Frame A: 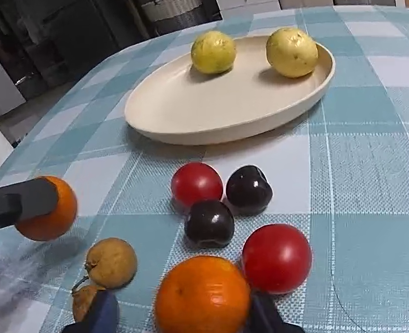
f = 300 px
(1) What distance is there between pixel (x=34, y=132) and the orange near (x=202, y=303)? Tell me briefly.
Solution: Somewhere around 45 centimetres.
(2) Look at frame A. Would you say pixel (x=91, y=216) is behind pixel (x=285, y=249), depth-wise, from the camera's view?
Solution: Yes
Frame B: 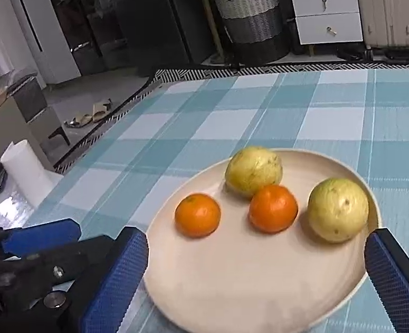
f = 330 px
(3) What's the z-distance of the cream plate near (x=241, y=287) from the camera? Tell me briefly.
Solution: Estimated at 24 centimetres.
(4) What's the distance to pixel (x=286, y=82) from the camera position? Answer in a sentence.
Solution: It's about 49 centimetres away.
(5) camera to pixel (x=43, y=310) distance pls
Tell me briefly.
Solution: Around 8 centimetres.
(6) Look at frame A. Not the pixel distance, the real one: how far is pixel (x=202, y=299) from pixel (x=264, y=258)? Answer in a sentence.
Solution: I'd say 3 centimetres.
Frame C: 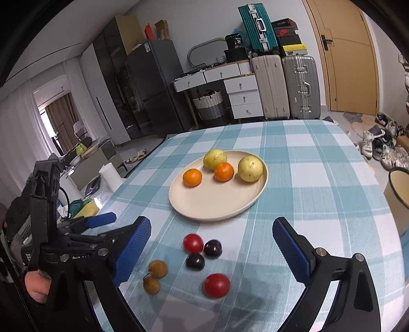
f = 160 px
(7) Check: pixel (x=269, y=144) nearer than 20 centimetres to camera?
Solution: No
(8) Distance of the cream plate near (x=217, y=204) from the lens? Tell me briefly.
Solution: 28 centimetres.
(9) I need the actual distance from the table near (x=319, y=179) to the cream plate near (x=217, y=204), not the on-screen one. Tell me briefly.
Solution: Straight line: 20 centimetres.
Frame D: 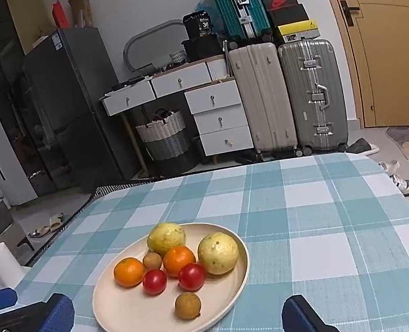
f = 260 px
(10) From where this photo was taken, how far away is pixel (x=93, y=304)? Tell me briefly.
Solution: Somewhere near 26 centimetres.
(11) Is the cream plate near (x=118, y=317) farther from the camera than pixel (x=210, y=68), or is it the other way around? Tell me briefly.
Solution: Farther: pixel (x=210, y=68)
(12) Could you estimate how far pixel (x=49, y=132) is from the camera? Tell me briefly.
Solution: Roughly 219 centimetres from the viewpoint.
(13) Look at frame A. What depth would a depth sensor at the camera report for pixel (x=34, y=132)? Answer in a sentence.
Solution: That's 44 centimetres.
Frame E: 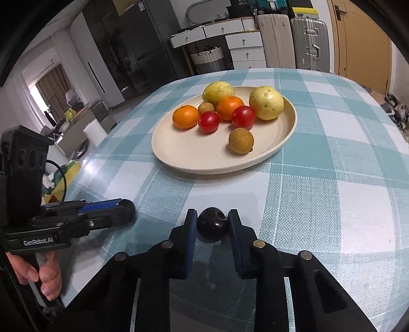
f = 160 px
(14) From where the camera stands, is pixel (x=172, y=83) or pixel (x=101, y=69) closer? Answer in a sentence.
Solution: Pixel (x=172, y=83) is nearer.
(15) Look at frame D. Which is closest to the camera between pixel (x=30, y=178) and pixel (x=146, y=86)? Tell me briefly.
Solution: pixel (x=146, y=86)
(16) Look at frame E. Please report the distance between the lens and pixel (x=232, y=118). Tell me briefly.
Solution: Close to 19 centimetres.
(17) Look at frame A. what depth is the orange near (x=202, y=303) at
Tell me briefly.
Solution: Roughly 10 centimetres.
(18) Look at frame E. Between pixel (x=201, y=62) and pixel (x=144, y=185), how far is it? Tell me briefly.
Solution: Just about 172 centimetres.
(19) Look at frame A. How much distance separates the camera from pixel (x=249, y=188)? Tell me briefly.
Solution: About 16 centimetres.
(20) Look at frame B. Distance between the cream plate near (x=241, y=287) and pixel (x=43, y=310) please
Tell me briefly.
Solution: Close to 19 centimetres.
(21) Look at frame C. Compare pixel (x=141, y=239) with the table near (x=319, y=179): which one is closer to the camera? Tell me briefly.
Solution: pixel (x=141, y=239)
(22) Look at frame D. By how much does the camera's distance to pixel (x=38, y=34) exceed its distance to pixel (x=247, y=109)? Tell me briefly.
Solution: Around 32 centimetres, I think.
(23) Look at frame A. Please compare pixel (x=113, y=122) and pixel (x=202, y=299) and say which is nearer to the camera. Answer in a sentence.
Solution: That would be pixel (x=202, y=299).
